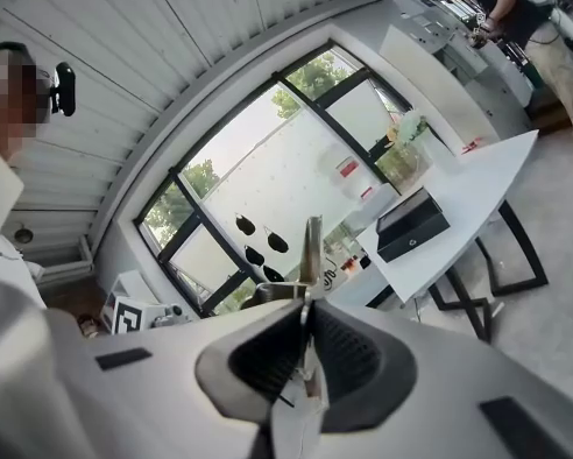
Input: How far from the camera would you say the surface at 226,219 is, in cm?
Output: 195.7
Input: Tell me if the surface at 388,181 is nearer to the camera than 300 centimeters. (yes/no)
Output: yes
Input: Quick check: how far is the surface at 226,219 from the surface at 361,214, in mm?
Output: 1450
